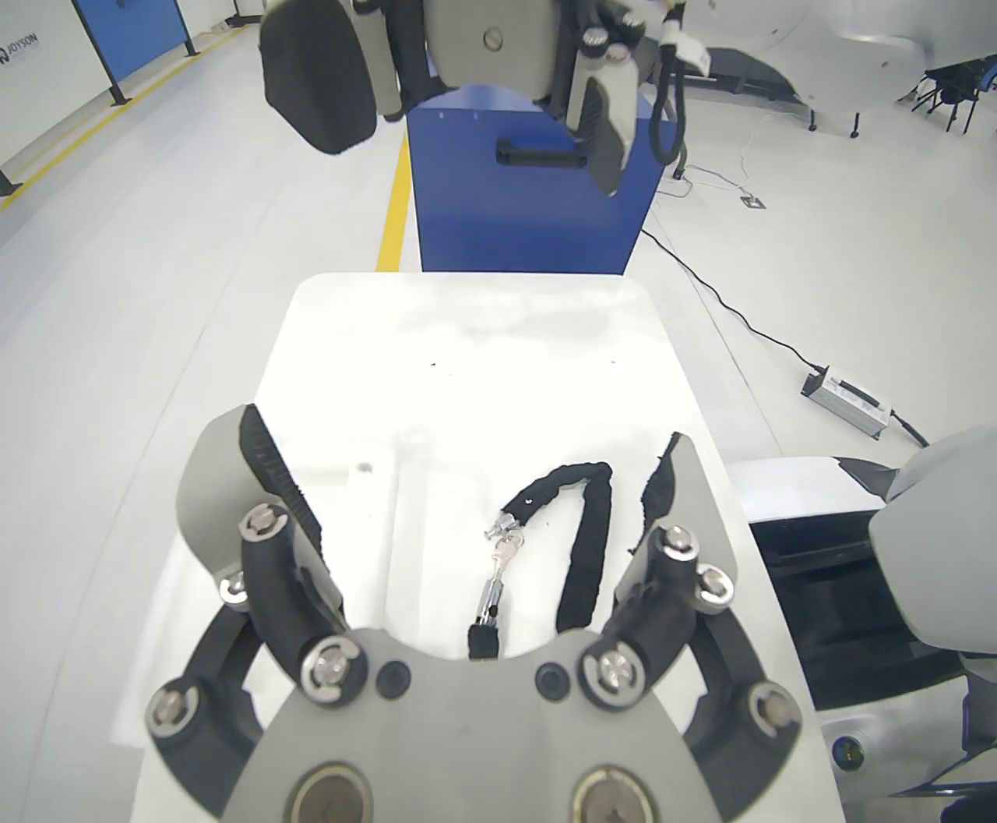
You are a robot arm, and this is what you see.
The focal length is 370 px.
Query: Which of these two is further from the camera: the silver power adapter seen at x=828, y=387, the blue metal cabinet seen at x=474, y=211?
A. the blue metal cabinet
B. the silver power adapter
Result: B.
